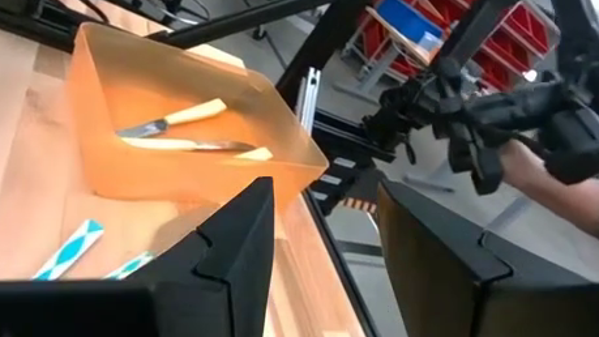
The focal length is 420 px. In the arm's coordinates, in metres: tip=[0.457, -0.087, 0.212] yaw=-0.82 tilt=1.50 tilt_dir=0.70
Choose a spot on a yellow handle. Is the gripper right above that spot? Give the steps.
Yellow handle: at (202, 111)
Spot straight below the gripper: below the picture
Offset right in the picture ≈ -0.020 m
Offset up in the picture ≈ 0.384 m
Picture right, in the arm's axes = (cos(yaw), sin(yaw)) = (cos(-0.82), sin(-0.82)) = (0.682, -0.731)
Picture up, in the arm's axes = (-sin(yaw), cos(yaw)) = (0.731, 0.682)
Move = offset right × picture right + offset up × picture up = -0.020 × (0.682, -0.731) + 0.384 × (0.731, 0.682) = (0.267, 0.277) m
Goal = tip + move = (0.457, -0.087) + (0.267, 0.277) = (0.724, 0.190) m
Length of the move = √(0.267² + 0.277²) = 0.385 m
Lined up (within 0.02 m)? 0.385 ≥ 0.02, so no
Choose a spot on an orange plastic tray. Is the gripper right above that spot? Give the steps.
Orange plastic tray: at (136, 79)
Spot straight below the gripper: below the picture
Offset right in the picture ≈ -0.104 m
Offset up in the picture ≈ 0.371 m
Picture right, in the arm's axes = (cos(yaw), sin(yaw)) = (cos(-0.82), sin(-0.82)) = (0.682, -0.731)
Picture up, in the arm's axes = (-sin(yaw), cos(yaw)) = (0.731, 0.682)
Move = offset right × picture right + offset up × picture up = -0.104 × (0.682, -0.731) + 0.371 × (0.731, 0.682) = (0.200, 0.329) m
Goal = tip + move = (0.457, -0.087) + (0.200, 0.329) = (0.657, 0.242) m
Length of the move = √(0.200² + 0.329²) = 0.385 m
Lined up (within 0.02 m)? 0.385 ≥ 0.02, so no
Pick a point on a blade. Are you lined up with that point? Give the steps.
Blade: at (150, 129)
Spot straight below the gripper: below the picture
Offset right in the picture ≈ -0.060 m
Offset up in the picture ≈ 0.309 m
Picture right, in the arm's axes = (cos(yaw), sin(yaw)) = (cos(-0.82), sin(-0.82)) = (0.682, -0.731)
Picture up, in the arm's axes = (-sin(yaw), cos(yaw)) = (0.731, 0.682)
Move = offset right × picture right + offset up × picture up = -0.060 × (0.682, -0.731) + 0.309 × (0.731, 0.682) = (0.185, 0.255) m
Goal = tip + move = (0.457, -0.087) + (0.185, 0.255) = (0.642, 0.168) m
Length of the move = √(0.185² + 0.255²) = 0.315 m
Lined up (within 0.02 m)? 0.315 ≥ 0.02, so no
